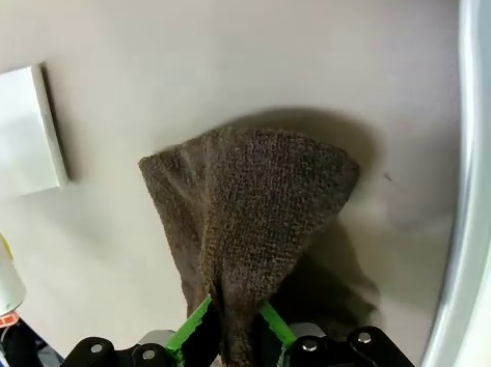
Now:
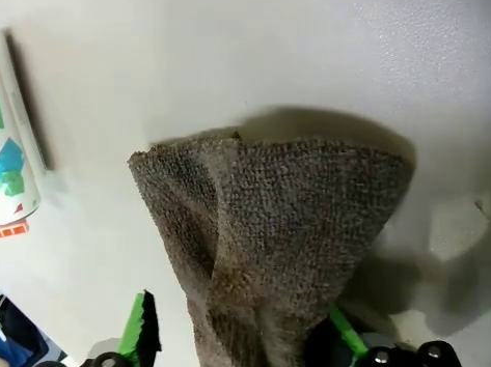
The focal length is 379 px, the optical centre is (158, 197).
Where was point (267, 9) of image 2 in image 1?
[233, 50]
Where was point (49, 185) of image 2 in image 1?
[70, 193]
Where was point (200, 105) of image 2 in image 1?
[190, 119]
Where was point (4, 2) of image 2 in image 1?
[41, 39]
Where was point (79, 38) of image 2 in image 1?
[103, 71]
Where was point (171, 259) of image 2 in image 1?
[169, 241]
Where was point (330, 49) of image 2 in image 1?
[273, 75]
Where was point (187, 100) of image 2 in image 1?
[181, 116]
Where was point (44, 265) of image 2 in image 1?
[58, 272]
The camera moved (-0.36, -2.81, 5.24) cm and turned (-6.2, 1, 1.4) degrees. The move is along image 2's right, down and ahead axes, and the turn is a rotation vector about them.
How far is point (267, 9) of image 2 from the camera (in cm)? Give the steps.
Same point in image 1: (233, 50)
Lens distortion: too large to triangulate
Depth ≈ 10.3 cm
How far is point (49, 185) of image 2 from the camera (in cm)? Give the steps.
Same point in image 1: (70, 193)
Lens distortion: small
Without the rotation = (70, 193) rotated by (6.2, -1, -1.4) degrees = (62, 154)
Parallax in y = 154 - 185 = -31 px
Pixels from centre = 154 - 197 = -43 px
Depth = (focal length · move down - pixels from centre · move ahead) / parallax = (379 · (-2.81) - (-43) · 5.24) / (-31) = (-1064.99 - (-225.32)) / (-31) = -839.67 / (-31) = 27.1 cm
